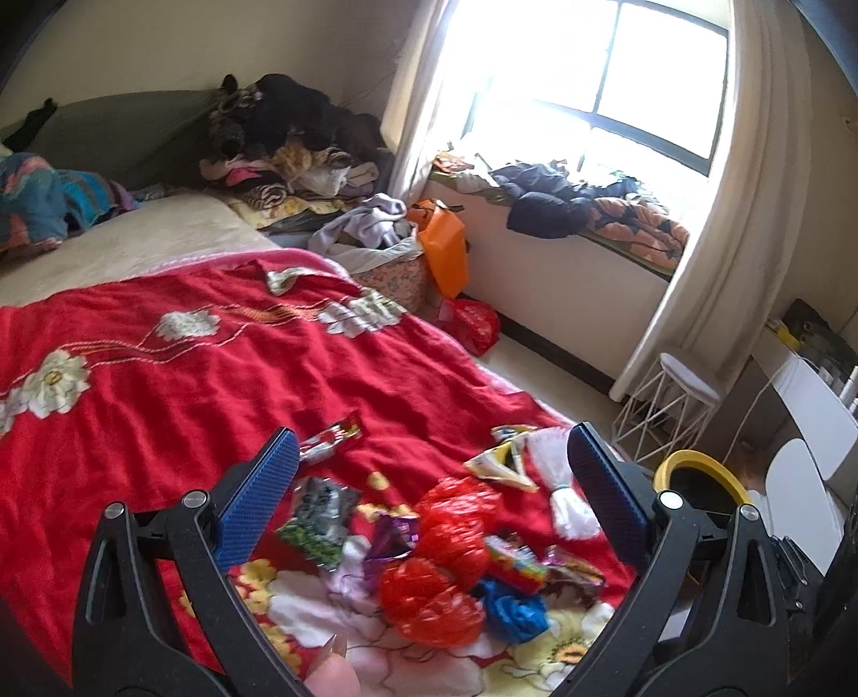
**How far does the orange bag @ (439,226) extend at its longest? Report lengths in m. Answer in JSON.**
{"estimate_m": 0.493}

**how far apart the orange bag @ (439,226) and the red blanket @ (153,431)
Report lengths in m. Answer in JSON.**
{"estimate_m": 1.389}

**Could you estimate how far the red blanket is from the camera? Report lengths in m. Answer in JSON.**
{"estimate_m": 0.229}

